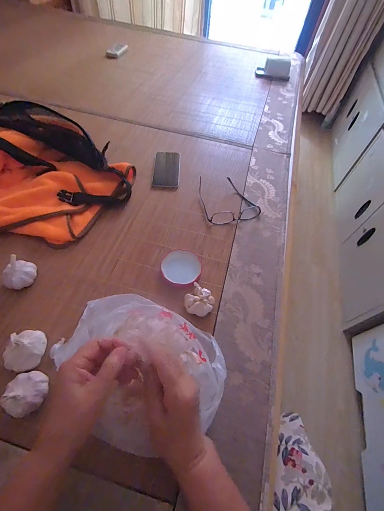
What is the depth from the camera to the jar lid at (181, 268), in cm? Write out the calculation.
Opposite edges: (160, 268), (201, 268)
True size parallel to the image plane: about 8.4 cm
Size in the image = 201 - 160 = 41 px
Focal length: about 240 px
Distance from the camera = focal length * true size / size in the image = 240 * 8.4 / 41 = 49.2 cm
